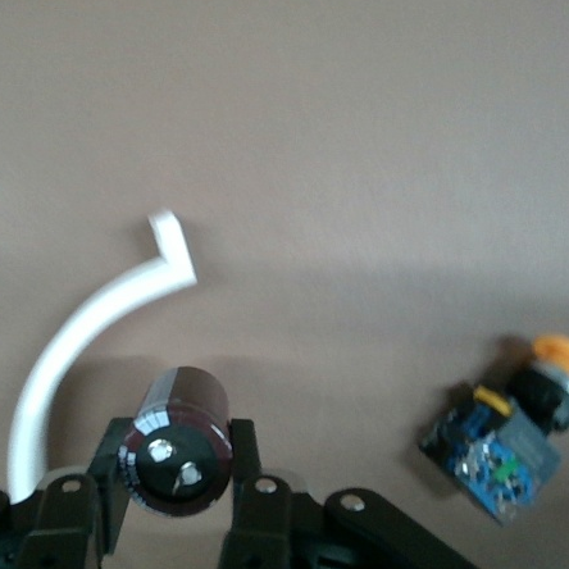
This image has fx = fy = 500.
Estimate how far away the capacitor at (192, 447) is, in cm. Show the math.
Actual size ≈ 2.8 cm
Edges: (135, 418), (231, 467)
Size in the image = √((231 − 135)² + (467 − 418)²) = 108 px
Depth = focal length × actual size ÷ size in the image = 500 × 2.8 ÷ 108 = 13.0 cm
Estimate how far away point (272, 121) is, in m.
0.212
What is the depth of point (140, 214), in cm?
20.6
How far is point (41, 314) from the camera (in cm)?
20.2
